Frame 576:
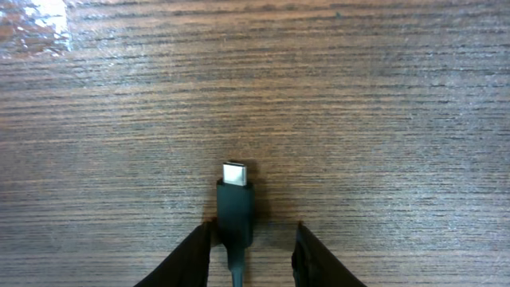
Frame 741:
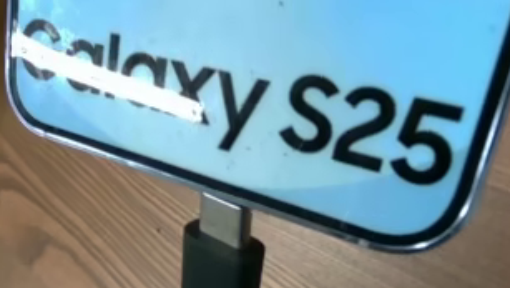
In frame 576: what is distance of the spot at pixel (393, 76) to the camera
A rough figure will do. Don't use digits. seventy-four millimetres
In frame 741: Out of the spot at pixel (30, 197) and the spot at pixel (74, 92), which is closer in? the spot at pixel (74, 92)
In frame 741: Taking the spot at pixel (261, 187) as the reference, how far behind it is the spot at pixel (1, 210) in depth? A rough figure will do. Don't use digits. five hundred fifty-eight millimetres
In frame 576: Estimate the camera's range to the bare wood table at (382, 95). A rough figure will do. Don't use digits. seventy-six millimetres
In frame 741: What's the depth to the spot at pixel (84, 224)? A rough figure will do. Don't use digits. five hundred forty-eight millimetres
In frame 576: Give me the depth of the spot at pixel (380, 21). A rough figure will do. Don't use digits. seventy millimetres
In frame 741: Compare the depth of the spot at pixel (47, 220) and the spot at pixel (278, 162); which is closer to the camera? the spot at pixel (278, 162)
